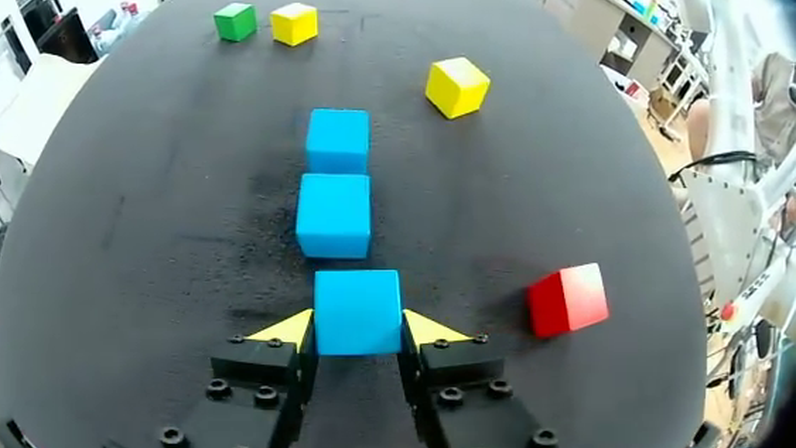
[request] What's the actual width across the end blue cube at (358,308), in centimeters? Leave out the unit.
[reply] 3.0
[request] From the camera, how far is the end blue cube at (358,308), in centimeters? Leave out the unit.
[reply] 9.8
